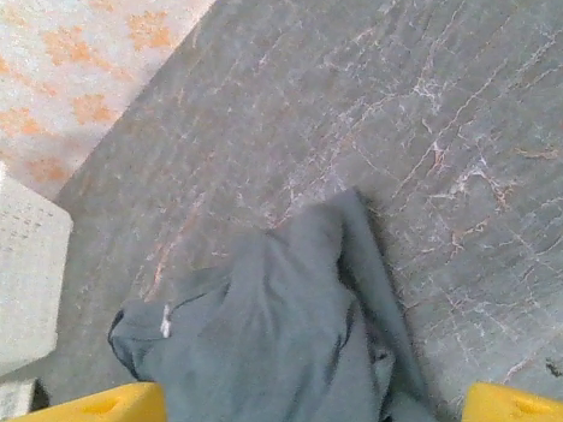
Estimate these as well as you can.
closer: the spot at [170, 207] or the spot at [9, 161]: The spot at [170, 207].
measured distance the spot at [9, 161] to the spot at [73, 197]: 10 cm.
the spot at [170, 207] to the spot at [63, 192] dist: 34 cm.
